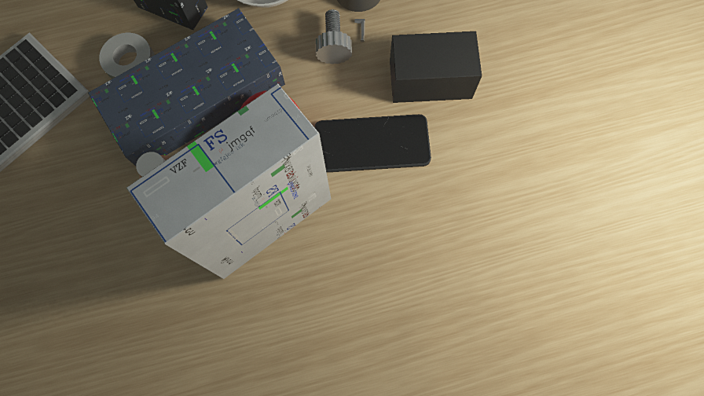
Camera distance of the surface at (181, 45)? Answer in inches. Answer in JSON.
Answer:
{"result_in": 27.2}
Camera distance of the box at (237, 185)? Answer in inches. Answer in JSON.
Answer:
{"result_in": 18.5}
Camera distance of the surface at (549, 391)? Answer in inches. Answer in JSON.
Answer:
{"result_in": 24.1}
Camera distance of the surface at (448, 40)? Answer in inches. Answer in JSON.
Answer:
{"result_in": 26.4}
Camera distance of the surface at (257, 109)? Answer in inches. Answer in JSON.
Answer:
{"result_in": 19.3}
Camera distance of the surface at (85, 360)? Answer in inches. Answer in JSON.
Answer:
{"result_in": 24.8}
What depth would a depth sensor at the camera report for the surface at (162, 135)? Answer in inches. Answer in JSON.
Answer:
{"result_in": 25.9}
